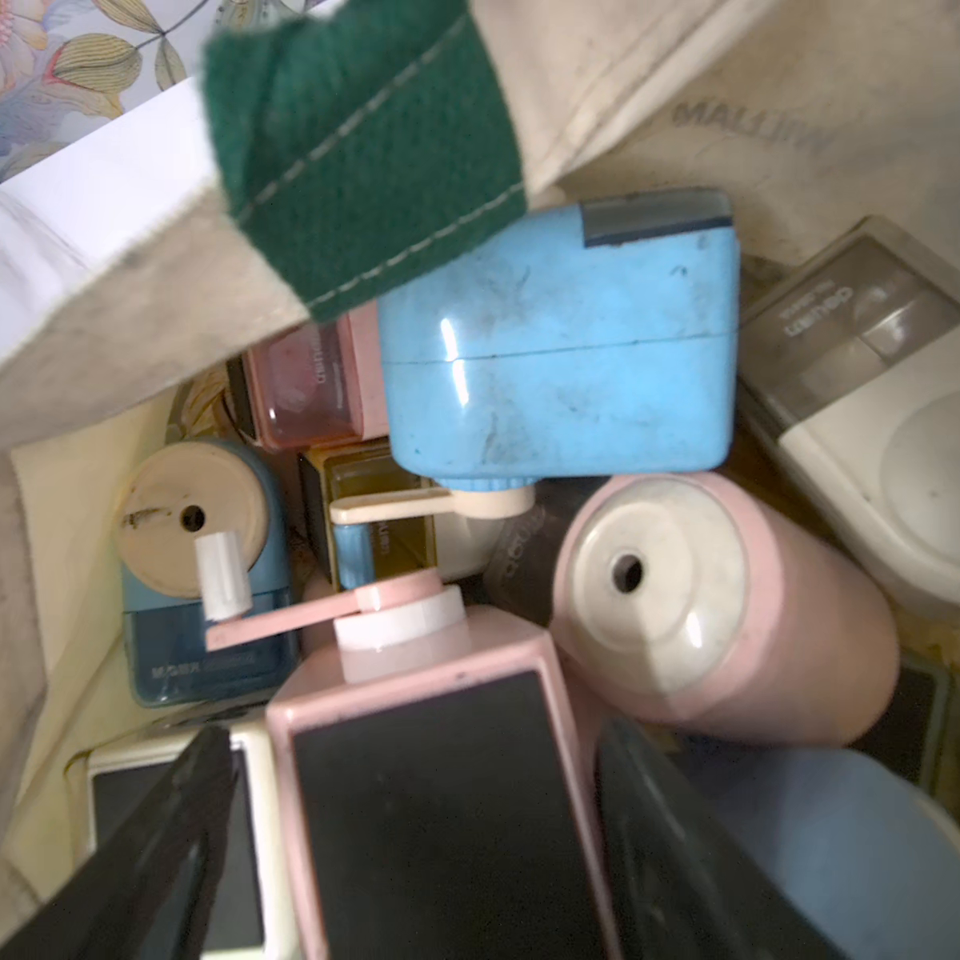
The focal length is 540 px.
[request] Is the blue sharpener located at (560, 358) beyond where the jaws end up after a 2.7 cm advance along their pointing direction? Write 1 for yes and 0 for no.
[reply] 1
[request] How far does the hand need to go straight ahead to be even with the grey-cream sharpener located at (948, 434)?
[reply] 3.3 cm
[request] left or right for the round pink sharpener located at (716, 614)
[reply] right
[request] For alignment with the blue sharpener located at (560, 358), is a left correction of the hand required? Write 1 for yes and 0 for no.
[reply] 0
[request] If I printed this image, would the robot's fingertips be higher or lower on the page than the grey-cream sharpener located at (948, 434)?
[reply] lower
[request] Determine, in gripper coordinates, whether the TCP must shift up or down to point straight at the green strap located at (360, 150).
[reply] up
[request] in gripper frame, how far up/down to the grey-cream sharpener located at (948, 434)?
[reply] up: 4.6 cm
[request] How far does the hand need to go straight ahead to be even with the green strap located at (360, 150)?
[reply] 1.2 cm
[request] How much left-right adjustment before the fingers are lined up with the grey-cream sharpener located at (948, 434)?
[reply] right: 10.4 cm
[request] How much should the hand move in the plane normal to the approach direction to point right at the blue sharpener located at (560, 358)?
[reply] right: 3.4 cm / up: 5.3 cm
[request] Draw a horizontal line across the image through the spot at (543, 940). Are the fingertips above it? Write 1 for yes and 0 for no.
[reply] 1
